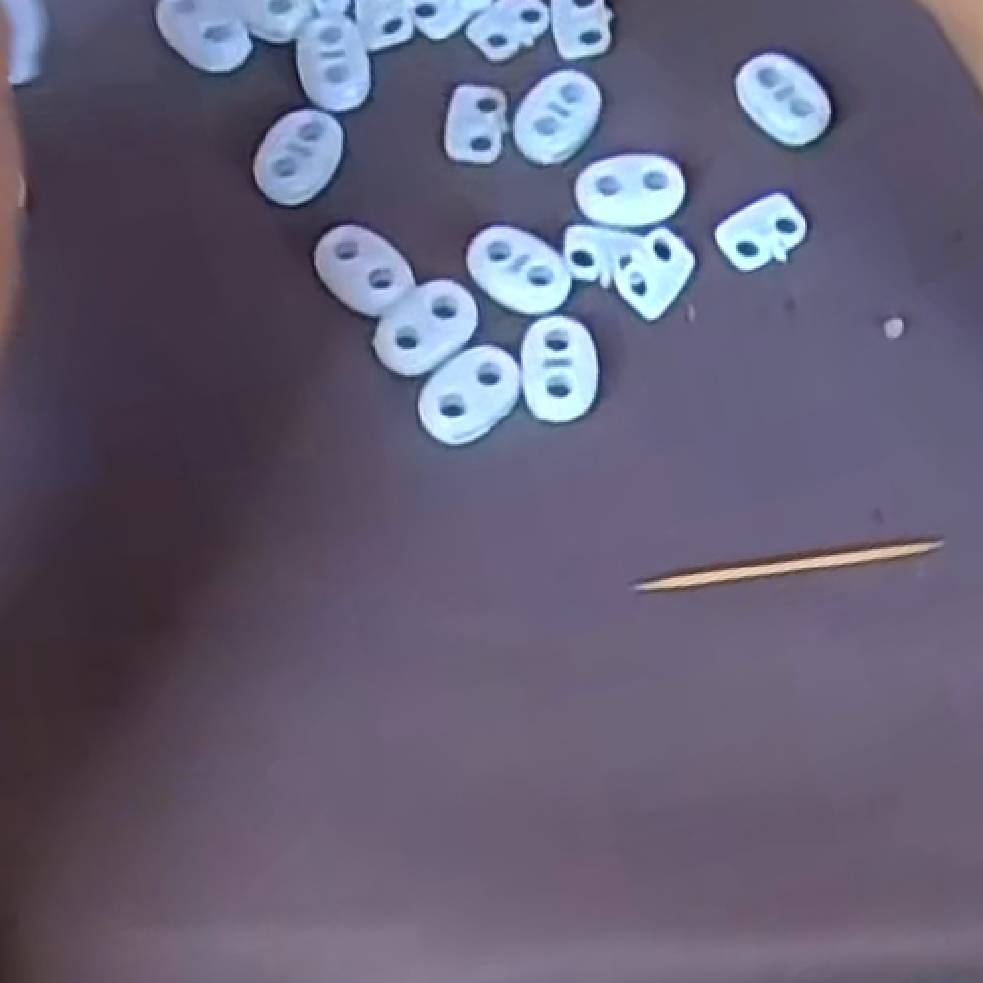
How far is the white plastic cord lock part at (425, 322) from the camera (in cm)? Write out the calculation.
Opposite edges: (379, 362), (470, 292)
Real size ~ 2.3 cm
Size in pixels = sqrt((470 - 379)**2 + (362 - 292)**2) = 115 px
Focal length ~ 1370 px
Distance = focal length * real size / size in pixels = 1370 * 2.3 / 115 = 27.4 cm
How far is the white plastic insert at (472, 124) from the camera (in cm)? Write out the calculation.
Opposite edges: (476, 84), (476, 164)
Real size ~ 1.7 cm
Size in pixels = 164 - 84 = 80 px
Distance = focal length * real size / size in pixels = 1370 * 1.7 / 80 = 29.1 cm
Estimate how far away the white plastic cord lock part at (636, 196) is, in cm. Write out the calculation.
Opposite edges: (574, 191), (686, 191)
Real size ~ 2.4 cm
Size in pixels = 686 - 574 = 112 px
Distance = focal length * real size / size in pixels = 1370 * 2.4 / 112 = 29.4 cm
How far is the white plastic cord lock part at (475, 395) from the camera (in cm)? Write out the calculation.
Opposite edges: (426, 432), (514, 358)
Real size ~ 2.3 cm
Size in pixels = sqrt((514 - 426)**2 + (432 - 358)**2) = 115 px
Distance = focal length * real size / size in pixels = 1370 * 2.3 / 115 = 27.4 cm
